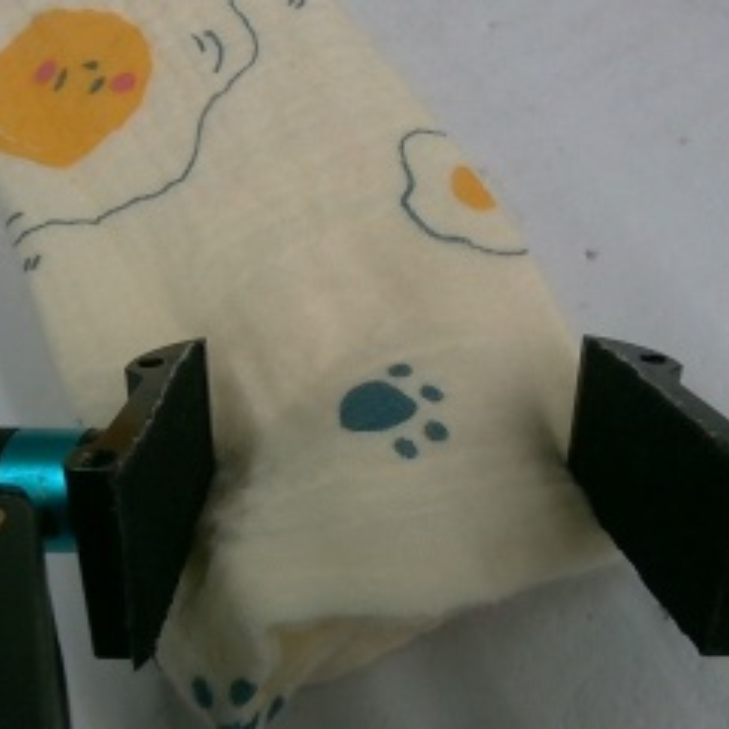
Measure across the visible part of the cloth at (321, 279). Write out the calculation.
Real size ≈ 7.4 cm
Opposite edges: (61, 374), (504, 214)
Size in pixels = √((504 − 61)² + (374 − 214)²) = 471 px
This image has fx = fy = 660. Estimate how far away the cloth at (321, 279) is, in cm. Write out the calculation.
Depth = focal length × real size / size in pixels = 660 × 7.4 / 471 = 10.4 cm
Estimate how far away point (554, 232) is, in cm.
12.3
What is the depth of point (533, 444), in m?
0.09
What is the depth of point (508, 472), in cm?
8.9
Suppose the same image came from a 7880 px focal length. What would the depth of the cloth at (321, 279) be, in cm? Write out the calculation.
Depth = focal length × real size / size in pixels = 7880 × 7.4 / 471 = 123.8 cm
